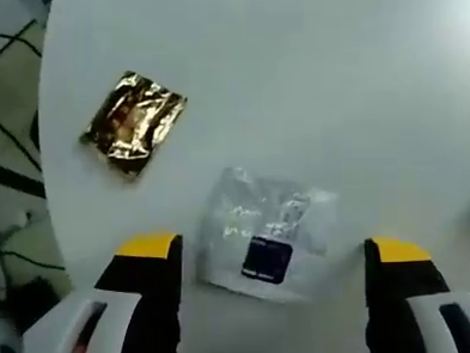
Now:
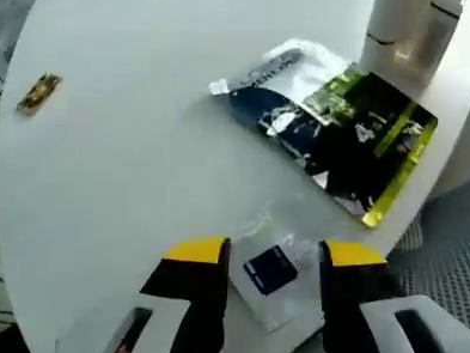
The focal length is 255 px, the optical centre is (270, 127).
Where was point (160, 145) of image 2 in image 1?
hidden
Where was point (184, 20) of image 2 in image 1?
[395, 31]
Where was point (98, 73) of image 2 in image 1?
[278, 118]
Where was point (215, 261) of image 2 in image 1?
on the gripper
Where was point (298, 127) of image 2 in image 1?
out of view
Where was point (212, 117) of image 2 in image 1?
out of view
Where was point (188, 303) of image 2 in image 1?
on the gripper
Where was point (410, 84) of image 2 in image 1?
out of view
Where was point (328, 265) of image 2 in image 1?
on the gripper
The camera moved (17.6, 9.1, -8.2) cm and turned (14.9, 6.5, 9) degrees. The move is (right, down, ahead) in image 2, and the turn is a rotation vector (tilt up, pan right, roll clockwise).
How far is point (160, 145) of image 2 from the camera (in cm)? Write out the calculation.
In image 1: hidden, so can't triangulate
Estimated depth ≈ 17.0 cm
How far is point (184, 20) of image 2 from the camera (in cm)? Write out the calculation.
In image 1: (395, 31)
Lens distortion: too large to triangulate
Estimated depth ≈ 28.3 cm
